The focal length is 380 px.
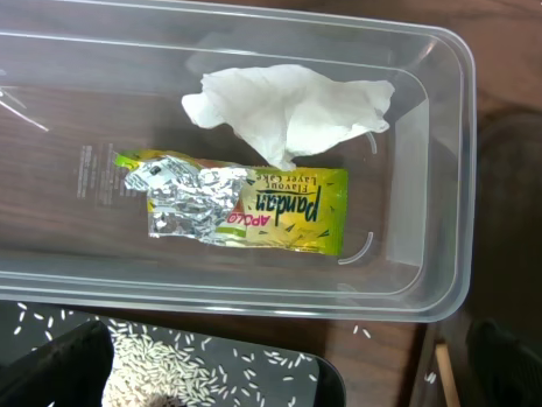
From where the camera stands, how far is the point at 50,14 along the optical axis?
0.182m

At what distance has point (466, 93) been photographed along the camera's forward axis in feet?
0.530

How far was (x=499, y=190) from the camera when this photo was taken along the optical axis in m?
0.257

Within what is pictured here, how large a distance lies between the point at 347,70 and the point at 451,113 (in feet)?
0.200

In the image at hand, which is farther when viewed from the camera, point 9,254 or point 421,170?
point 9,254

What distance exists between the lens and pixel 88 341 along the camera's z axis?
0.285 feet

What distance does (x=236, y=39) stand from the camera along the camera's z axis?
18.6 cm

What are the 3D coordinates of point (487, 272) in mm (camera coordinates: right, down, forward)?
(150, 48, 252)

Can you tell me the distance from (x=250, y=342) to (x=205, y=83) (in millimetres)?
165

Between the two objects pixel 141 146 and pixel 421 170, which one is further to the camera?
pixel 141 146

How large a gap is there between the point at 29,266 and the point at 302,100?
0.192m

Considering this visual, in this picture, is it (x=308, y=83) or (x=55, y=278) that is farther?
(x=308, y=83)

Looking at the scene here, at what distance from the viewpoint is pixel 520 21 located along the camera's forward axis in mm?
269

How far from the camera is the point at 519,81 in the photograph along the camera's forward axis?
0.265 metres

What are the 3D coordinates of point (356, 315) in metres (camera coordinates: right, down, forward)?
(0.037, 0.048, 0.161)

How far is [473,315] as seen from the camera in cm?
25.0

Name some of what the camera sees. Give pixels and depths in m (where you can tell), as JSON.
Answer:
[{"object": "clear tub", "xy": [453, 169]}, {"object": "crumpled white tissue", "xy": [288, 111], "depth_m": 0.206}, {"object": "green-yellow foil wrapper", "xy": [240, 209], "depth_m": 0.240}]

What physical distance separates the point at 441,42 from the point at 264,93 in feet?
0.295
